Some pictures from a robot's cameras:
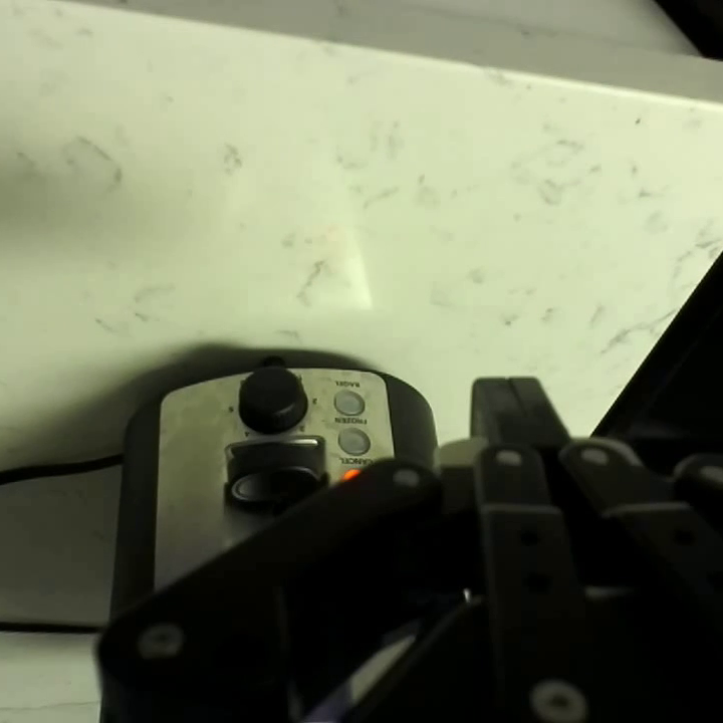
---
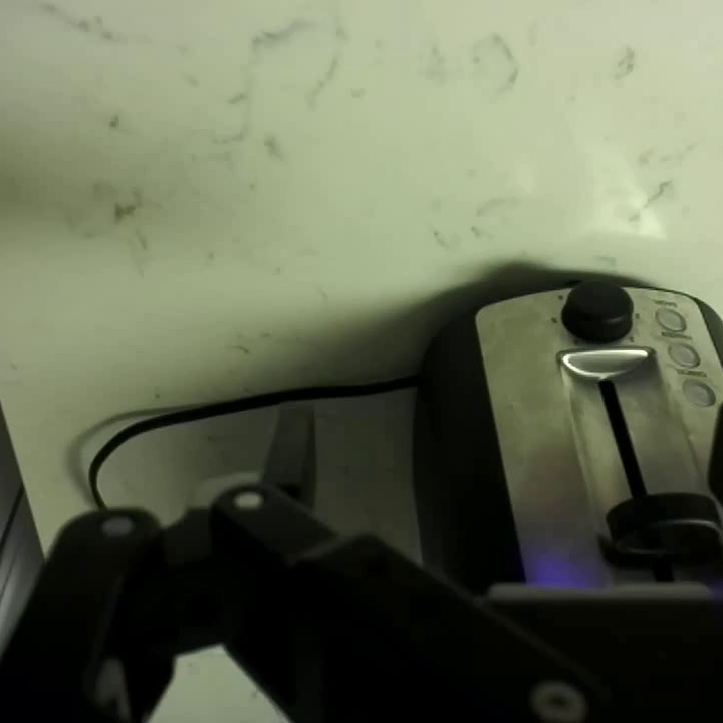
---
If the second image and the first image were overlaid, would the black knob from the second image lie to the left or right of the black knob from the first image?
right
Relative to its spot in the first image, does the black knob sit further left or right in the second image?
right
